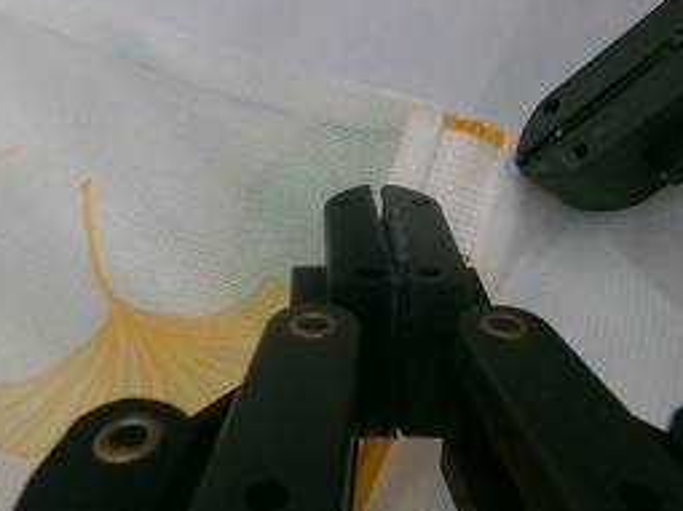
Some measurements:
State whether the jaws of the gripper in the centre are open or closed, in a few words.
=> Closed, or very nearly so.
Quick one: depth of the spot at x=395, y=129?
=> 0.121m
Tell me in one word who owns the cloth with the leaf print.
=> Unknown
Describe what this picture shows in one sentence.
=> A black robot gripper is over a white cloth with a yellow fan-shaped leaf print, with part of another black gripper-like tool at the upper right, all above a pale surface.
